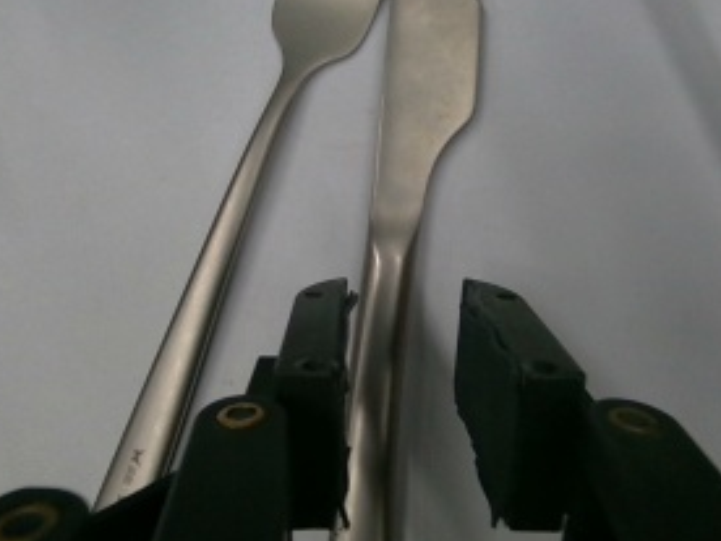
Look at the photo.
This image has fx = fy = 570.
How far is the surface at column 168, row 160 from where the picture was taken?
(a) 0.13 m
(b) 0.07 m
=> (a) 0.13 m
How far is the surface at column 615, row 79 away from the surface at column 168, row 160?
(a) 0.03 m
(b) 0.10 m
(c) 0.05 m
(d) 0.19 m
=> (b) 0.10 m
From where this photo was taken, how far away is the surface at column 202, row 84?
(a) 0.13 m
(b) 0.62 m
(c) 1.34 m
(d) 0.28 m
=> (a) 0.13 m
